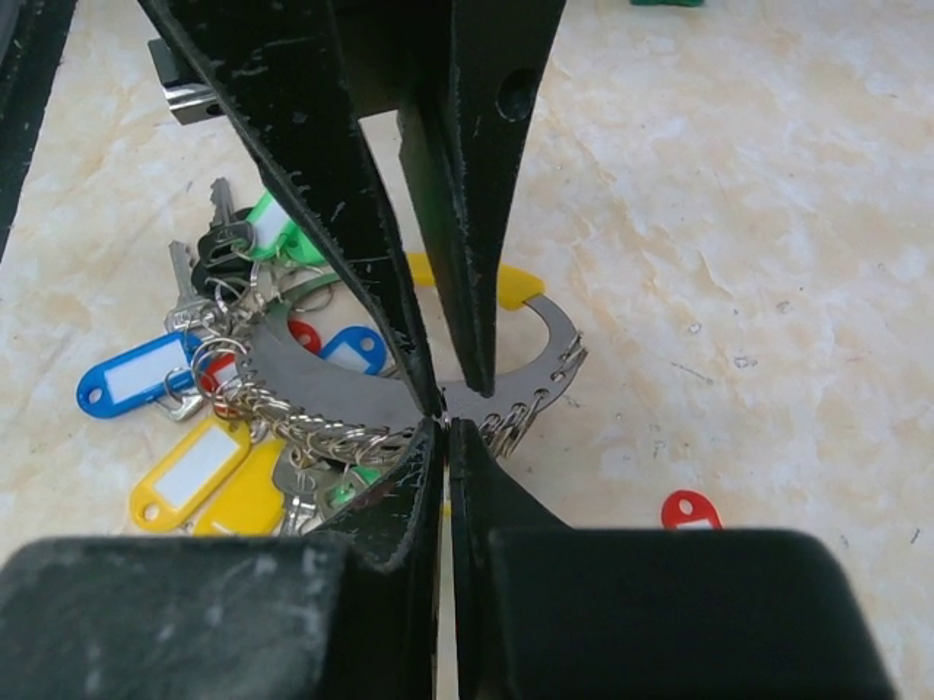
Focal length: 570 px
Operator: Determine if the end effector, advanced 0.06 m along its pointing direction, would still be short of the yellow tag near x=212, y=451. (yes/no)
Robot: no
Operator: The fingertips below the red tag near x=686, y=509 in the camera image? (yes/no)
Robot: no
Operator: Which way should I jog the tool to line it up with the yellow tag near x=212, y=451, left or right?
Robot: left
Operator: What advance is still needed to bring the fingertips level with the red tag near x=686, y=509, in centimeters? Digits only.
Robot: 1.3
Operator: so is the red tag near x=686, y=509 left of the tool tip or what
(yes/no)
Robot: no
